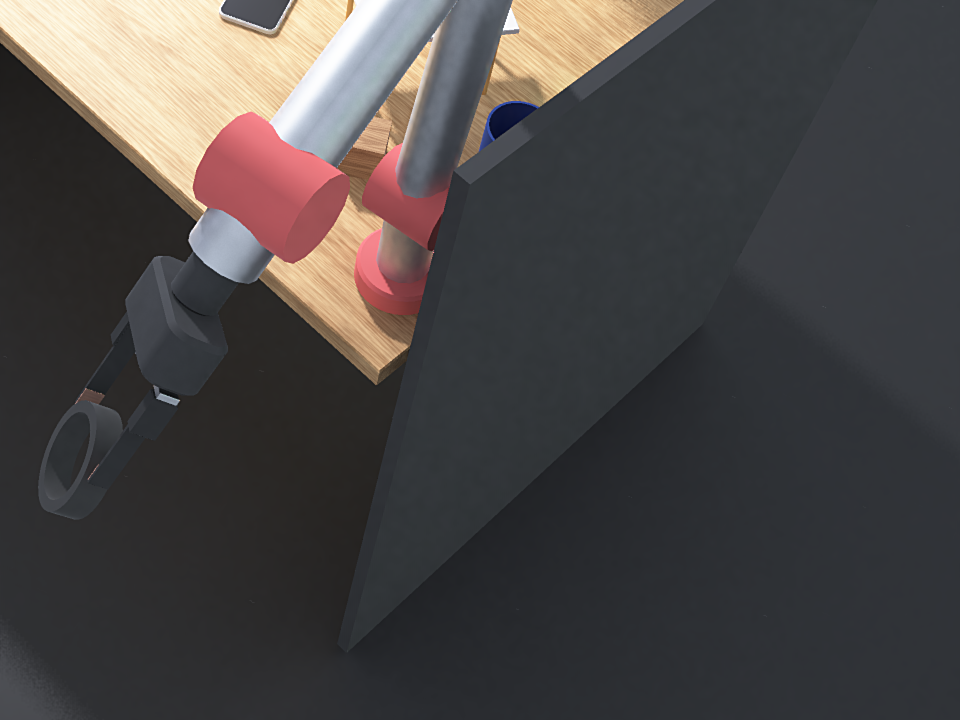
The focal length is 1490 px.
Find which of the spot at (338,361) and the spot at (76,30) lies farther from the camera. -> spot at (338,361)
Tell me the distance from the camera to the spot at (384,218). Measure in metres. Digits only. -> 1.59
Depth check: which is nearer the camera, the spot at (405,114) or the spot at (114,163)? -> spot at (405,114)
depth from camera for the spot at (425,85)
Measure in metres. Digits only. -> 1.45
